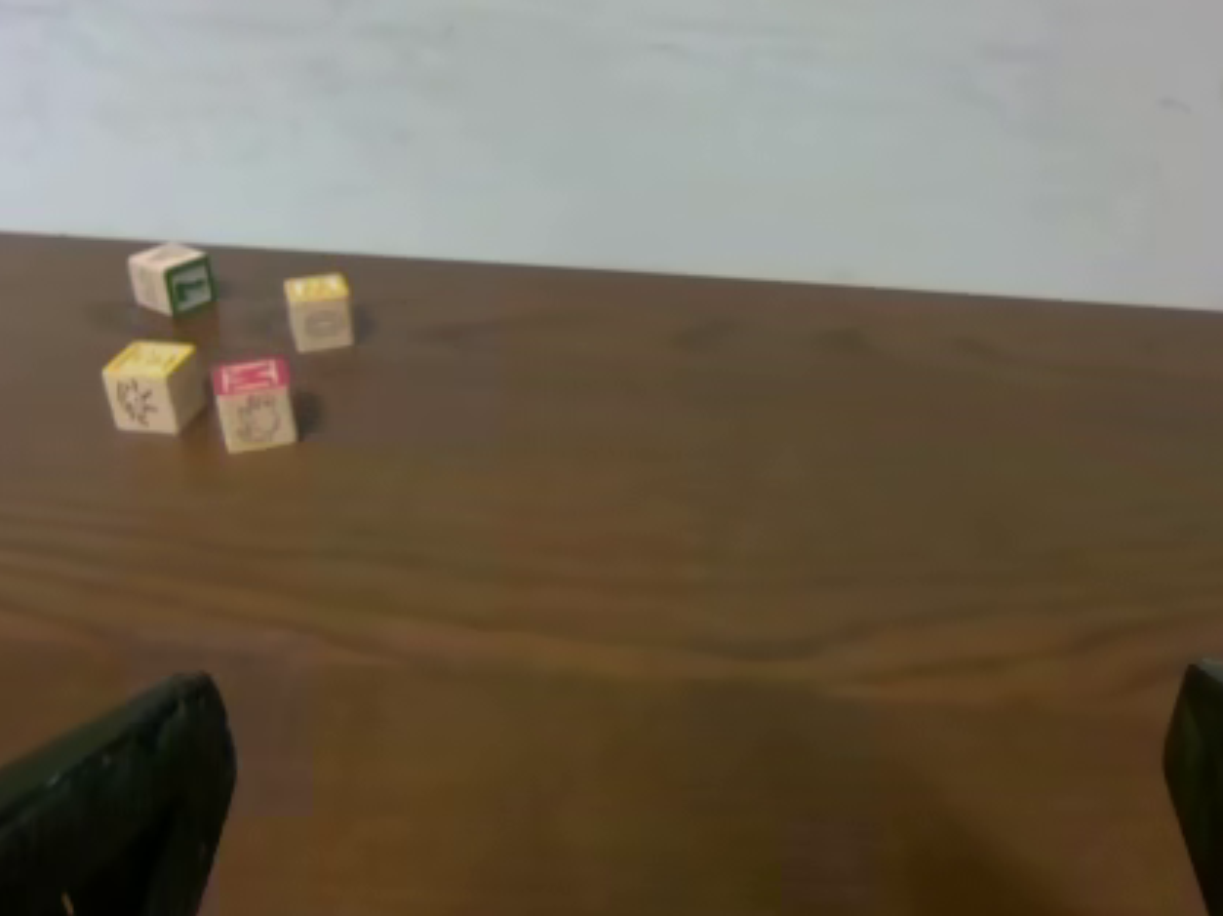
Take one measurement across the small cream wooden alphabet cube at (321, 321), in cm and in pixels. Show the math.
Real size ≈ 3.8 cm
Edge pixels: (315, 275), (325, 348)
Size in the image = sqrt((325 - 315)^2 + (348 - 275)^2) = 74 px
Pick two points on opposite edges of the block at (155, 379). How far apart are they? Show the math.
Real size ≈ 4.0 cm
Edge pixels: (155, 343), (155, 431)
Size in the image = 431 - 343 = 88 px
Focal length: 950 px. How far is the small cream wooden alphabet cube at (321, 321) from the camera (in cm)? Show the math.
Distance from the camera = focal length * real size / size in the image = 950 * 3.8 / 74 = 48.8 cm
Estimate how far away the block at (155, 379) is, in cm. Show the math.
Distance from the camera = focal length * real size / size in the image = 950 * 4.0 / 88 = 43.2 cm
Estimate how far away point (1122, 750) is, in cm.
30.5
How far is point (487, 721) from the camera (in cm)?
30.2
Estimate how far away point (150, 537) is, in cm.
36.8
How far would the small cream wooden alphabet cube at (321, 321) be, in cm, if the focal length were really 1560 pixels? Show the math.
Distance from the camera = focal length * real size / size in the image = 1560 * 3.8 / 74 = 80.1 cm
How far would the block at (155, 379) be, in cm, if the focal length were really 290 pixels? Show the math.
Distance from the camera = focal length * real size / size in the image = 290 * 4.0 / 88 = 13.2 cm
